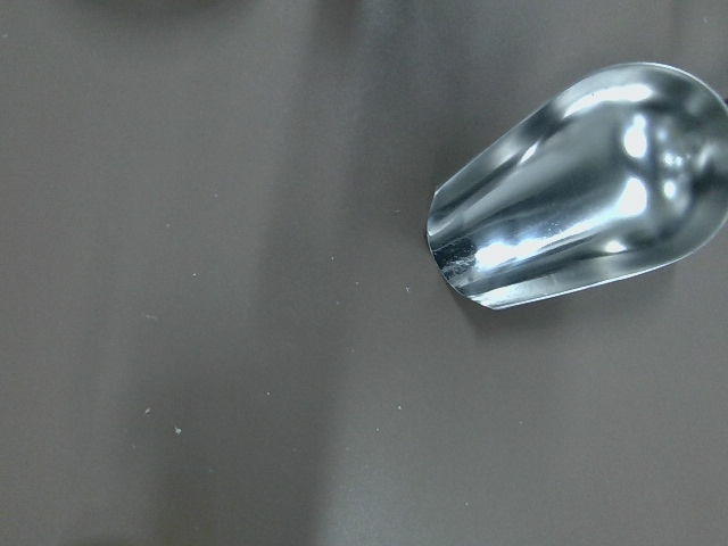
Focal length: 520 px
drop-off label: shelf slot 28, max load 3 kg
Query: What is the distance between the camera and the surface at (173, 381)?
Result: 28.6 cm
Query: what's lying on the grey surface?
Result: a metal scoop
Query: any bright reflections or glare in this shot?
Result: yes, on the shiny metal
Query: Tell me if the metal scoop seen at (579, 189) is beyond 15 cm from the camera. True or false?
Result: true
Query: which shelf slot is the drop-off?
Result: slot 28
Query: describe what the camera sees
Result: A shiny metal scoop lies at the right of a mostly bare grey surface dotted with small pale specks.
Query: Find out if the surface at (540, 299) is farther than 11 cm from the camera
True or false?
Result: true
